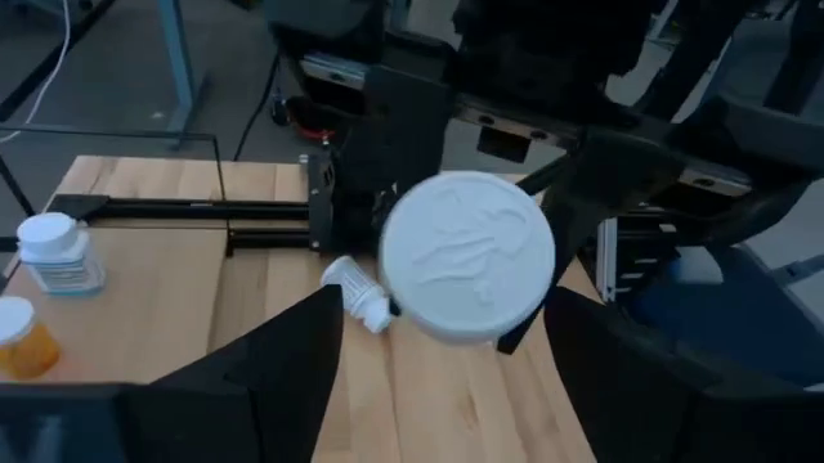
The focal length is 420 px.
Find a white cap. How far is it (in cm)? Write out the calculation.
Position in the image: (468, 243)
Edge pixels: (380, 257), (554, 257)
Span in the image = 554 − 380 = 174 px
Actual span ≈ 3.8 cm
Distance = focal length × actual span ÷ span in the image = 420 × 3.8 ÷ 174 = 9.2 cm
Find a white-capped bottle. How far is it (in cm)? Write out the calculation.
Position in the image: (58, 257)
Edge pixels: (40, 214), (75, 294)
Span in the image = √((75 − 40)² + (294 − 214)²) = 87 px
Actual span ≈ 8.5 cm
Distance = focal length × actual span ÷ span in the image = 420 × 8.5 ÷ 87 = 41.0 cm
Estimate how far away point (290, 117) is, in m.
2.168
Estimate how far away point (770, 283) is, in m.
1.203
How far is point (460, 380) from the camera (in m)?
0.486
